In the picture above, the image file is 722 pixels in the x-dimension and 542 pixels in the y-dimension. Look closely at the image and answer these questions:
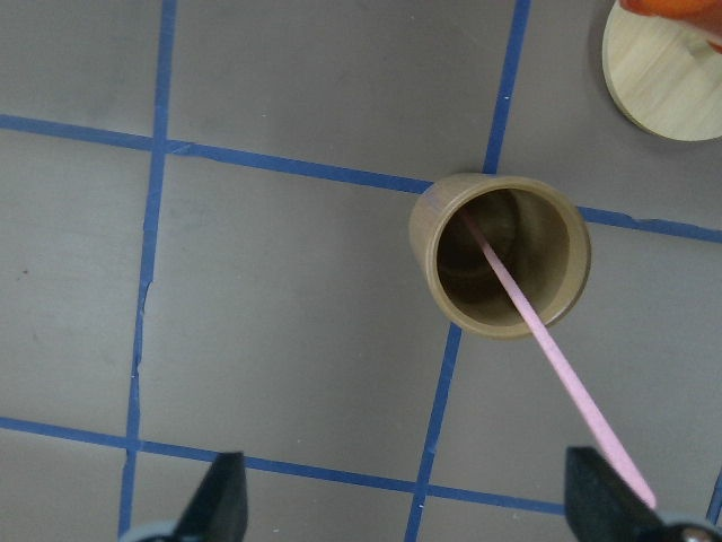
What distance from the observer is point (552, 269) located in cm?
29.0

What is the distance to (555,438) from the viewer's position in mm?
414

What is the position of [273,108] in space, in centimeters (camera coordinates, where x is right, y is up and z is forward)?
(-6.3, 11.4, 36.8)

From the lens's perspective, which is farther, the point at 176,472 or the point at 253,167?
the point at 176,472

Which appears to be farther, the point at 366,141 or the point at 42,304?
the point at 42,304

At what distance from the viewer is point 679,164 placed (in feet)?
1.211

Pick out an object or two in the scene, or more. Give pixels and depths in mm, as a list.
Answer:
- tan wooden cylinder (428, 242): 262 mm
- thin pink chopstick (542, 328): 257 mm

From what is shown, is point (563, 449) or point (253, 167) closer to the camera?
point (253, 167)

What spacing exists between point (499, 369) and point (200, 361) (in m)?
0.231

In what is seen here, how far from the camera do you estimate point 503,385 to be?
1.331 feet

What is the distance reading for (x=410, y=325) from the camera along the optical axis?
0.398m

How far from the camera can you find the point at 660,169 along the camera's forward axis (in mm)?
370

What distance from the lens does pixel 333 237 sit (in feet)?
1.266

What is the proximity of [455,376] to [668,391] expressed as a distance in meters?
0.165

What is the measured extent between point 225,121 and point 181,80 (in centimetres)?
4.0

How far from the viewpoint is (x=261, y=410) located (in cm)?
41.5

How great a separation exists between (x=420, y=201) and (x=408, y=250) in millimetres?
42

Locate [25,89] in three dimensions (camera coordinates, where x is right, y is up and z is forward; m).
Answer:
(-0.240, 0.129, 0.370)
